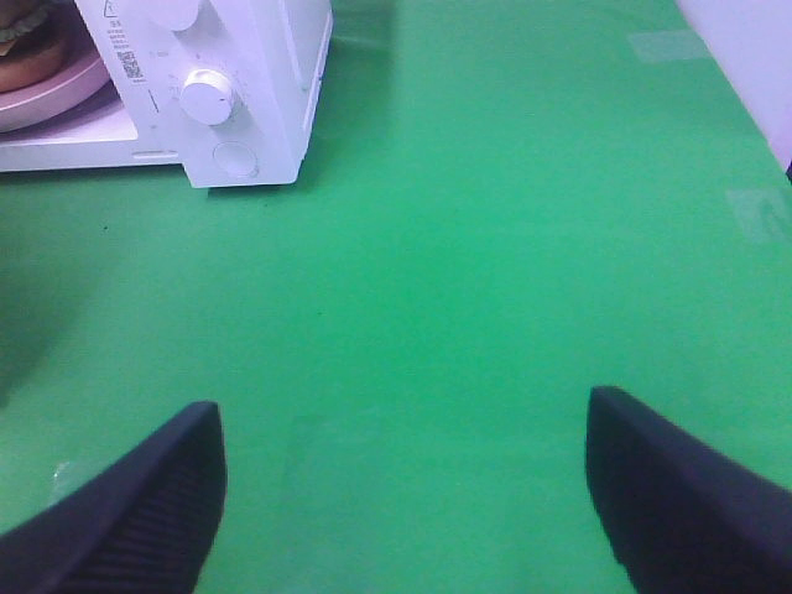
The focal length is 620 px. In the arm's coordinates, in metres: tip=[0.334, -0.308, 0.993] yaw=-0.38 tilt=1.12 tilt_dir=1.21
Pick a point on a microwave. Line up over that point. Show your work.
Microwave: at (248, 86)
Spot straight below the gripper: below the picture
Offset right in the picture ≈ -0.109 m
Offset up in the picture ≈ 0.358 m
Picture right, in the arm's axes = (cos(yaw), sin(yaw)) = (cos(-0.38), sin(-0.38)) = (0.929, -0.371)
Picture up, in the arm's axes = (-sin(yaw), cos(yaw)) = (0.371, 0.929)
Move = offset right · picture right + offset up · picture up = -0.109 · (0.929, -0.371) + 0.358 · (0.371, 0.929) = (0.032, 0.373) m
New position = tip + move = (0.334, -0.308) + (0.032, 0.373) = (0.366, 0.065) m
Length of the move = √(0.032² + 0.373²) = 0.374 m
Lined up before the move (within 0.02 m)? 0.374 ≥ 0.02, so no
